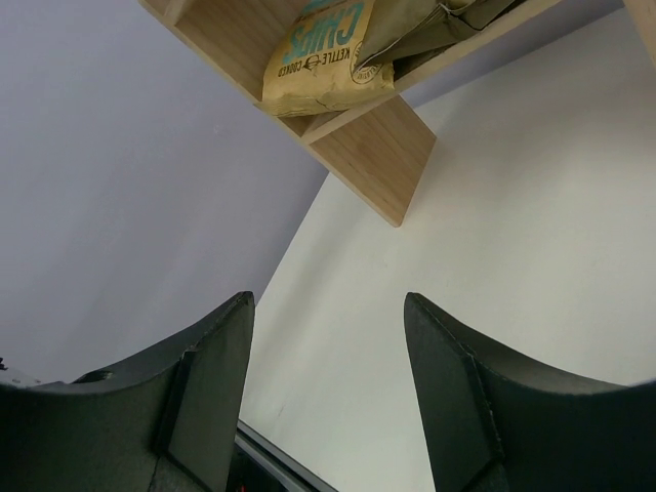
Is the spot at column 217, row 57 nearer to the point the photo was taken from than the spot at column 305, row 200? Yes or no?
Yes
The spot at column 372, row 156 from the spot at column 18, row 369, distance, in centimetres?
69.6 centimetres
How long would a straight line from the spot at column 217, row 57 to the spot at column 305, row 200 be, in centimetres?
55.8 centimetres
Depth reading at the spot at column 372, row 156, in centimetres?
62.4 centimetres
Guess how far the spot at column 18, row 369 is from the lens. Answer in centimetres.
67.9 centimetres
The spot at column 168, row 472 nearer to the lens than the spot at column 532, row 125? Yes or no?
Yes
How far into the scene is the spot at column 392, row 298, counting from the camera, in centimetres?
56.2 centimetres
